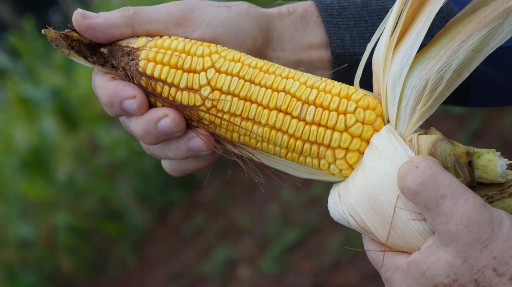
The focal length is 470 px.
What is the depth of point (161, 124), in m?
0.33
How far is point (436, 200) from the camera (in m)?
0.24
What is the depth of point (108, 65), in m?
0.34
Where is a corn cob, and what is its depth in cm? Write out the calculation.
Position in the image: (246, 97)
Edge pixels: (46, 31), (368, 141)
Size in the image = sqrt((368 - 46)^2 + (141 - 31)^2) = 340 px
Physical size ≈ 22.0 cm
Depth = focal length * physical size / size in the image = 470 * 22.0 / 340 = 30.4 cm
